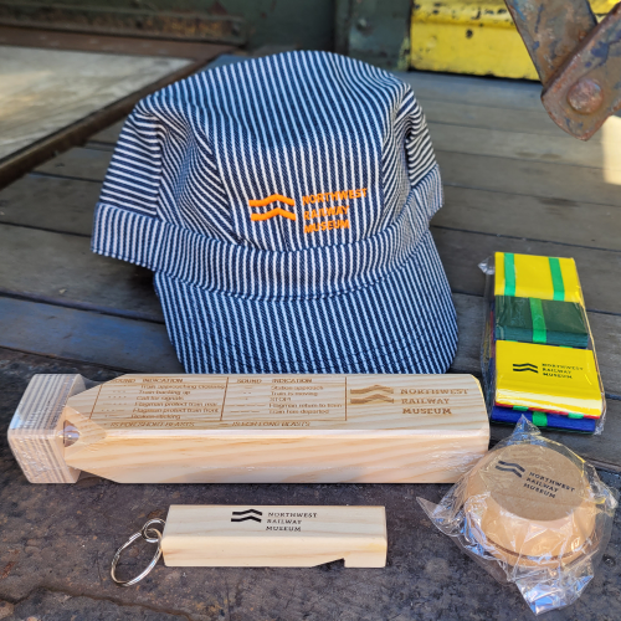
Query: How long is it, the cap brim? Reply in plain English.
Result: Along its longest axis, the cap brim measures 5.8 inches.
Query: Would the striped engineer cap go between two walls 6 inches apart? Write 1 for yes and 0 for no.
Result: 0
Query: Compare the depth of the metal split key ring and the cap brim; which is closer to the camera? Reply in plain English.
Result: Between the metal split key ring and the cap brim, the one that comes first in depth is the metal split key ring.
Query: What's your best estimate of how long the wooden keychain whistle @ (262, 537) is? Reply in plain English.
Result: Measured end to end, the wooden keychain whistle @ (262, 537) is approximately 4.4 inches.
Query: I need the length of the metal split key ring. Reply in plain English.
Result: Physically, the metal split key ring is about 1.4 inches in length.
Query: Work out how far the wooden keychain whistle @ (262, 537) is from the camera's viewpoint. Reply in plain English.
Result: Relative to the camera, the wooden keychain whistle @ (262, 537) sits at a depth of 16.4 inches.
